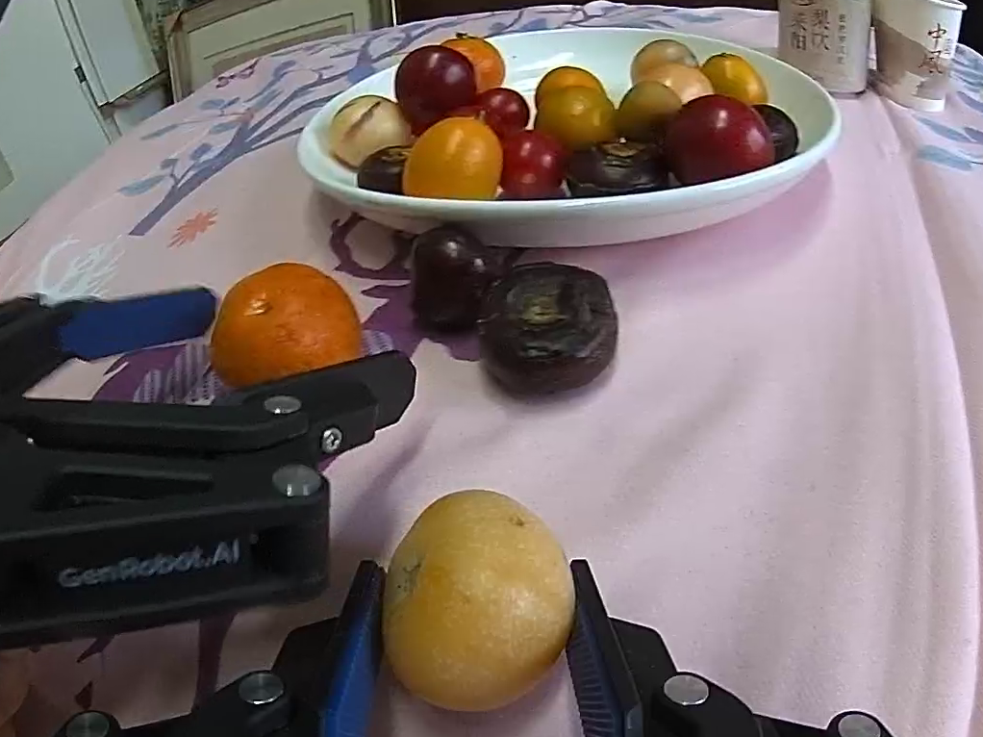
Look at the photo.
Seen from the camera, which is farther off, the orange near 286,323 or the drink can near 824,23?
drink can

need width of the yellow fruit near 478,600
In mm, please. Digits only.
36

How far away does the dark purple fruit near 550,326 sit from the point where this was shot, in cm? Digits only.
15.8

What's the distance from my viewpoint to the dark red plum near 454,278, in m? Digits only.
0.178

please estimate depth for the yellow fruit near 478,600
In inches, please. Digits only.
4.0

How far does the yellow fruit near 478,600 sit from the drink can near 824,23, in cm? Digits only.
38.8

